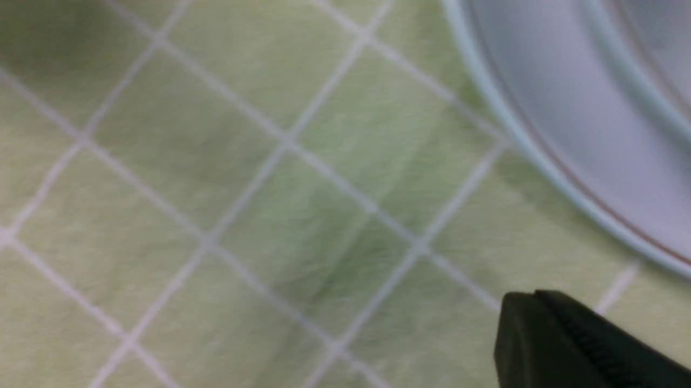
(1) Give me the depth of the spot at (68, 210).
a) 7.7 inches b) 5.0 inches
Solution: b
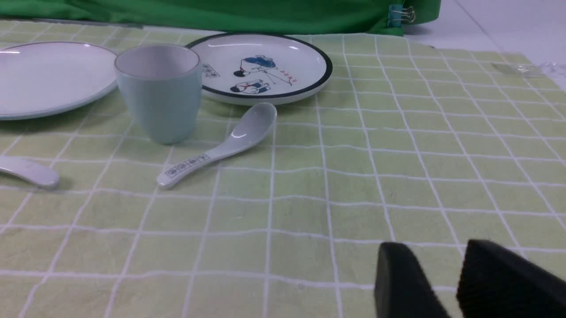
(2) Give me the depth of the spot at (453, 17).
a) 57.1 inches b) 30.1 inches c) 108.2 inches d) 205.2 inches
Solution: b
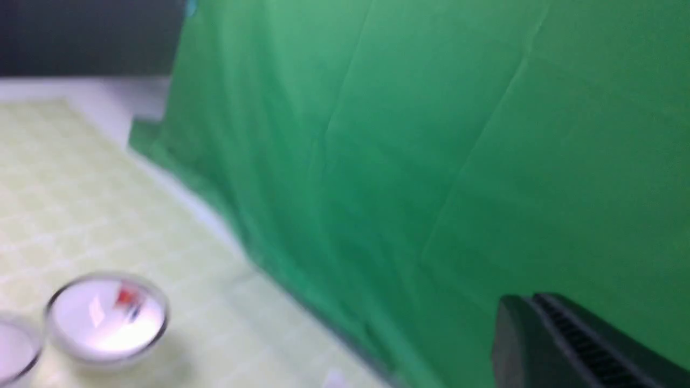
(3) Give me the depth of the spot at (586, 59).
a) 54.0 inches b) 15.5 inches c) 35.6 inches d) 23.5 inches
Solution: b
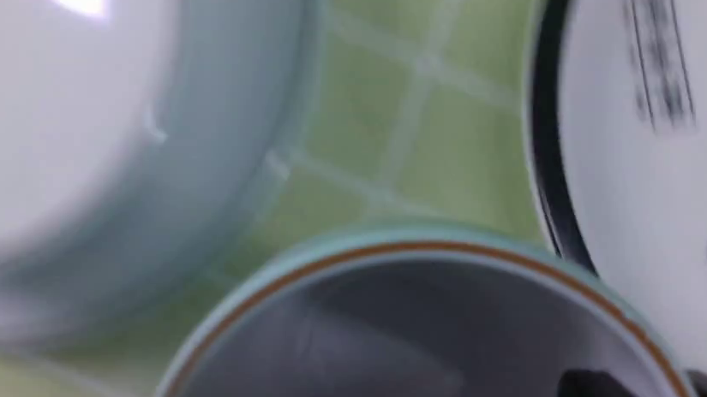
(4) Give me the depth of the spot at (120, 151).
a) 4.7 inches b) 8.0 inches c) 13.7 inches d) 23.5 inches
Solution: b
